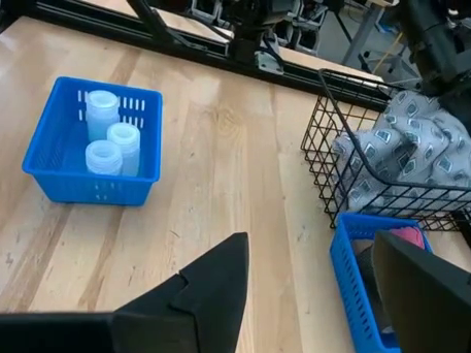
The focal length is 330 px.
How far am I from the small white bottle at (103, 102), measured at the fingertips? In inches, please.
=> About 13.5 inches from the small white bottle at (103, 102).
